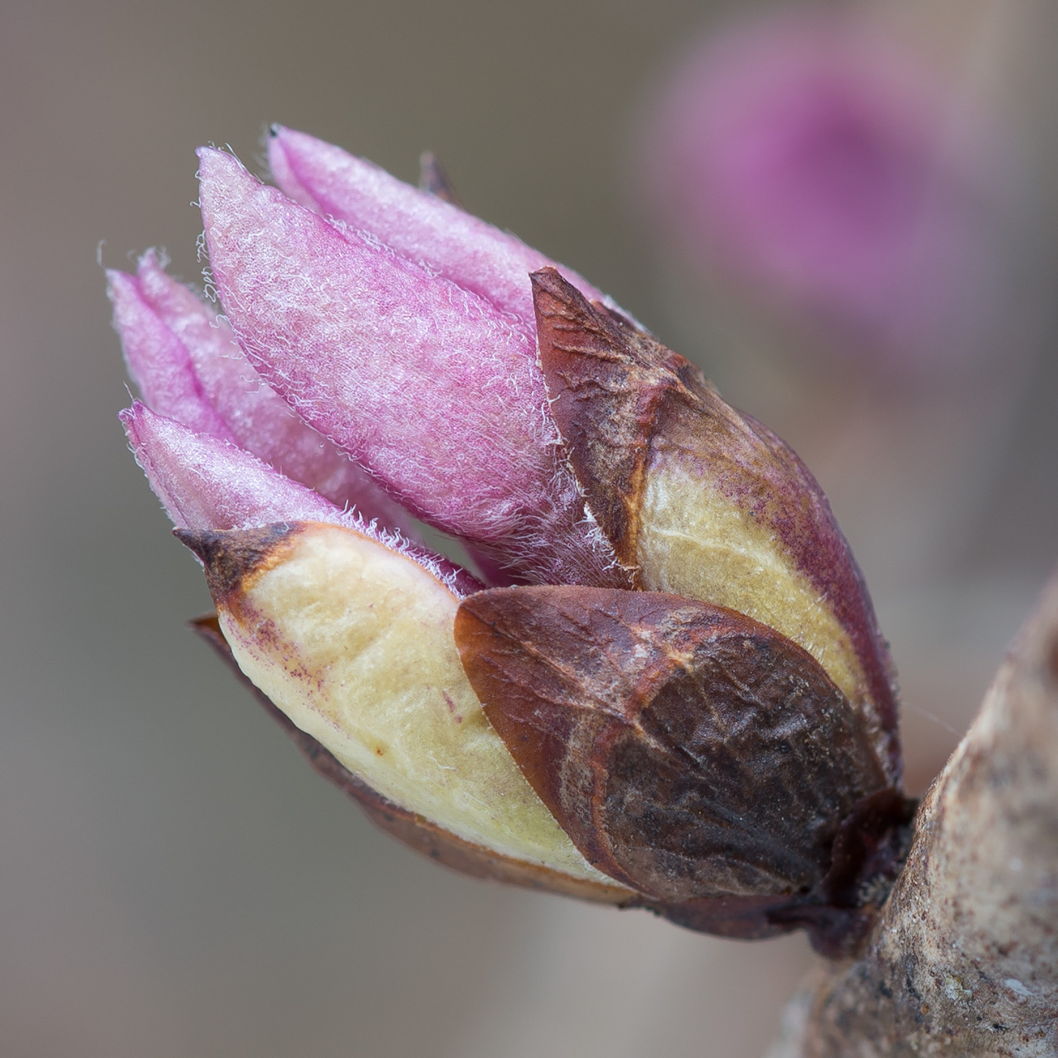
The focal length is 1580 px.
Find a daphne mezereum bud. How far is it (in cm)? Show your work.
Position in the image: (578, 528)
Edges: (146, 255), (870, 909)
Size in the image = √((870 − 146)² + (909 − 255)²) = 976 px
True size ≈ 1.1 cm
Depth = focal length × true size ÷ size in the image = 1580 × 1.1 ÷ 976 = 1.8 cm
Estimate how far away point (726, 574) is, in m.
0.02
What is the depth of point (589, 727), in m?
0.02
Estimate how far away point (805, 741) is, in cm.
1.9
